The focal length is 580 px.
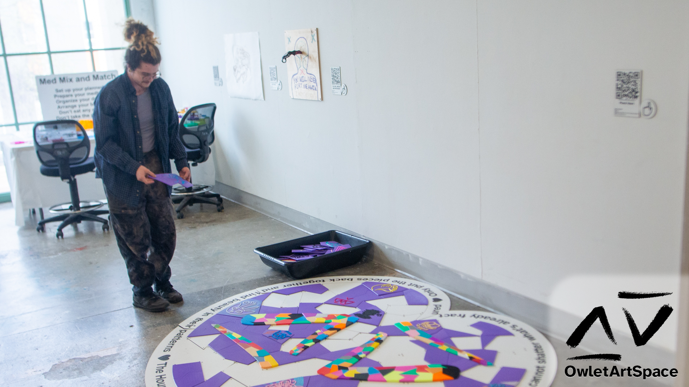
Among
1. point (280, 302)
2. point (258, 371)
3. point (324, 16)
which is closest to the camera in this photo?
point (258, 371)

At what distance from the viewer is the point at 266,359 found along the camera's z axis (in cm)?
285

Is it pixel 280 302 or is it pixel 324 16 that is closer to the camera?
pixel 280 302

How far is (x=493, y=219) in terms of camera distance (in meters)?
3.20

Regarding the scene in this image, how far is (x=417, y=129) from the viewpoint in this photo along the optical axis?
3.63 metres

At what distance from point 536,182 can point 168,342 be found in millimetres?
2102

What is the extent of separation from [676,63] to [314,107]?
9.42 ft

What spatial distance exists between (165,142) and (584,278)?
7.98 feet

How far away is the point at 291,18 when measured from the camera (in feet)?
15.5

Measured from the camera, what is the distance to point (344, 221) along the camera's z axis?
4574 mm

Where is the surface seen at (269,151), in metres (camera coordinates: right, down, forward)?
(-0.70, -0.40, 5.50)

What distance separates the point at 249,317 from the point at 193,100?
4.21m

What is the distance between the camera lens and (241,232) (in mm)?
5234

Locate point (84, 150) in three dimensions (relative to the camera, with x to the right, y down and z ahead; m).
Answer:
(-2.48, -0.41, 5.56)

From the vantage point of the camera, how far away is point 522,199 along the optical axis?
3008 mm

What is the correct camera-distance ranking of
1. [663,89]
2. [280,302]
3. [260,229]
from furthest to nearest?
[260,229], [280,302], [663,89]

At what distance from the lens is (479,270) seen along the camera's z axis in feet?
11.0

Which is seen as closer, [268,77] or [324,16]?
[324,16]

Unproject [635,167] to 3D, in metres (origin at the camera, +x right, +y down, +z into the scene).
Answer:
(1.22, -0.11, 2.44)

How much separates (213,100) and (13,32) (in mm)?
2979

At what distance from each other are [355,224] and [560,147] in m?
1.99

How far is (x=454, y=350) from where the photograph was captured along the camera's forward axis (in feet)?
9.17

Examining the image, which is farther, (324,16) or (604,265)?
(324,16)
